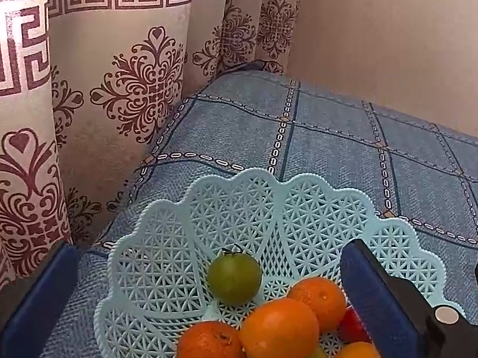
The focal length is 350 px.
more distant: the green tomato at (235, 276) or the patterned cream curtain at (12, 95)	The green tomato.
the green tomato at (235, 276)–the patterned cream curtain at (12, 95) distance	164mm.
true width of the green tomato at (235, 276)	37mm.
